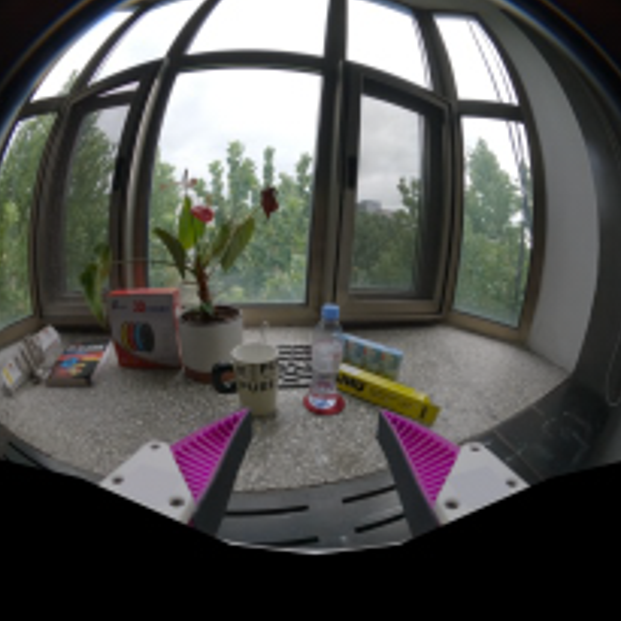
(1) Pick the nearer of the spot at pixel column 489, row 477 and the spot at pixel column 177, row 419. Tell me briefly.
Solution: Going with the spot at pixel column 489, row 477.
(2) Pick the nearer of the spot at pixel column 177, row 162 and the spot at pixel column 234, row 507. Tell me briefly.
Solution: Going with the spot at pixel column 234, row 507.
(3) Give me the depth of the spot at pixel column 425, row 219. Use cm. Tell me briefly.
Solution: It's about 105.8 cm away.
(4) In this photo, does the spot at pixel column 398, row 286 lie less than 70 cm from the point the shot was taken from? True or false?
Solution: False.
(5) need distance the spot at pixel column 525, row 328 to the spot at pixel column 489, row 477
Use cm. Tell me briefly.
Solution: It's about 120.5 cm.
